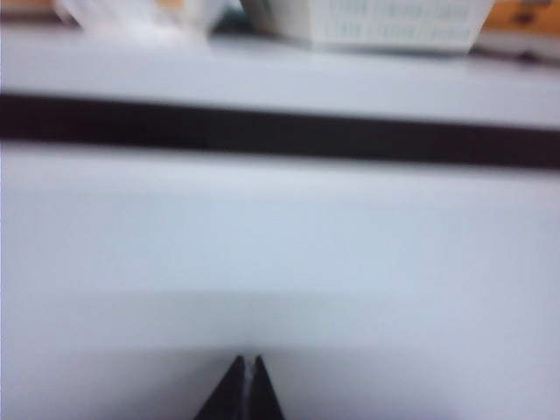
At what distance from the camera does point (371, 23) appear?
202 mm
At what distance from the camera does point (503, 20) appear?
275 mm
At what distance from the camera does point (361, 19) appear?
199 mm
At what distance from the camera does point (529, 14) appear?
262 mm
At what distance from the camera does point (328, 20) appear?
195 mm
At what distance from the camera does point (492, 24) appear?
282 mm
